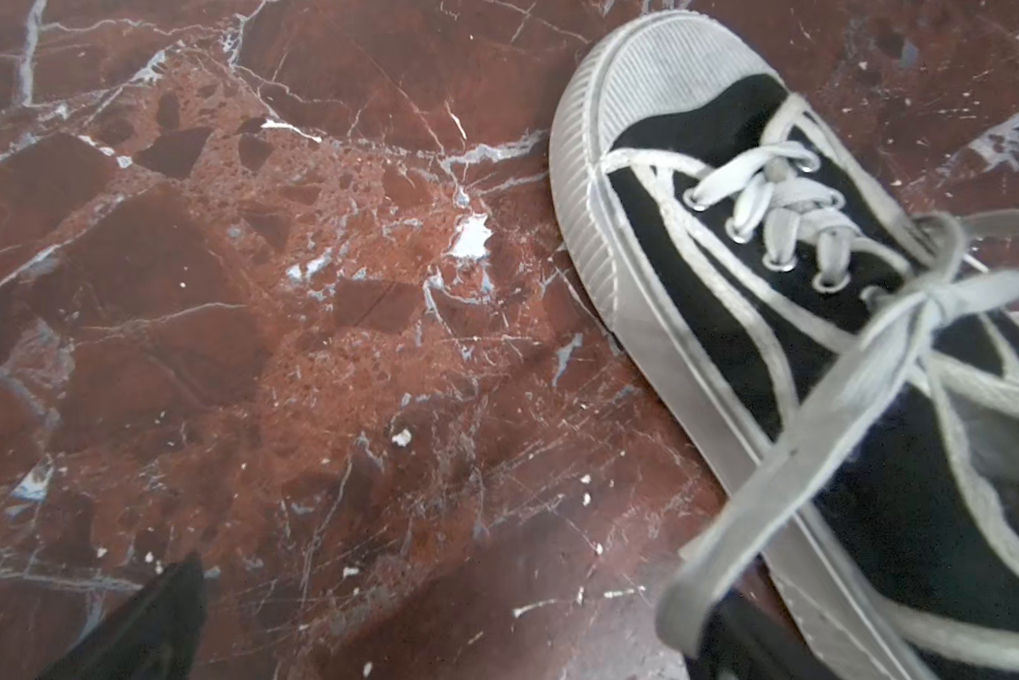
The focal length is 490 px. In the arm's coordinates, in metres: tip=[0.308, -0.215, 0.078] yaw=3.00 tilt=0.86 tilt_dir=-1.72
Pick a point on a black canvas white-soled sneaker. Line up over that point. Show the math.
Black canvas white-soled sneaker: at (923, 462)
Going straight down, the gripper lands at: (432, 568)
Offset right in the picture ≈ 0.119 m
Offset up in the picture ≈ 0.023 m
Picture right, in the arm's axes = (cos(yaw), sin(yaw)) = (cos(3.00), sin(3.00)) = (-0.990, 0.141)
Picture up, in the arm's axes = (-sin(yaw), cos(yaw)) = (-0.141, -0.990)
Move = offset right * picture right + offset up * picture up = 0.119 * (-0.990, 0.141) + 0.023 * (-0.141, -0.990) = (-0.121, -0.006) m
Target = tip + move = (0.308, -0.215) + (-0.121, -0.006) = (0.187, -0.221) m
Distance to move = sqrt((-0.121)^2 + (-0.006)^2) = 0.121 m
Lined up already (within 0.02 m)? 0.121 >= 0.02, so no
